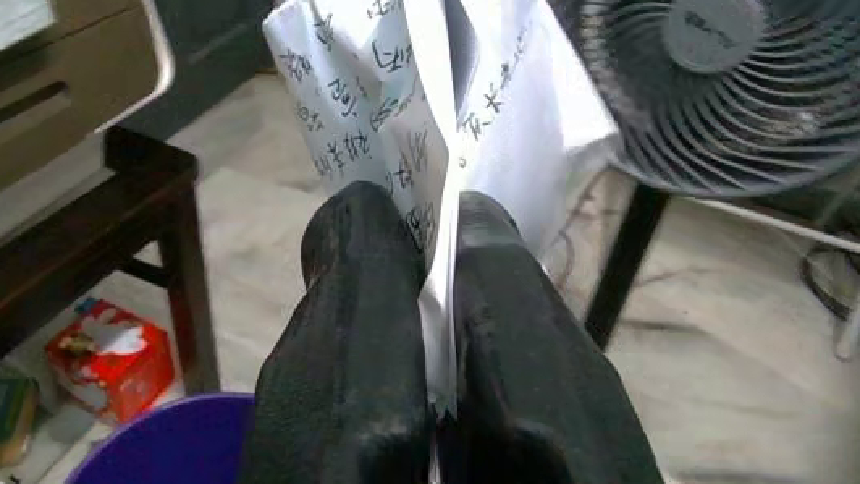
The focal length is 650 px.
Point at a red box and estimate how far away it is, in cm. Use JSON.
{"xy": [107, 356], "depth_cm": 88.2}
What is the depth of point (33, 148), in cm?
50.7
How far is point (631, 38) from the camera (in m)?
0.491
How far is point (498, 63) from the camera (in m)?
0.097
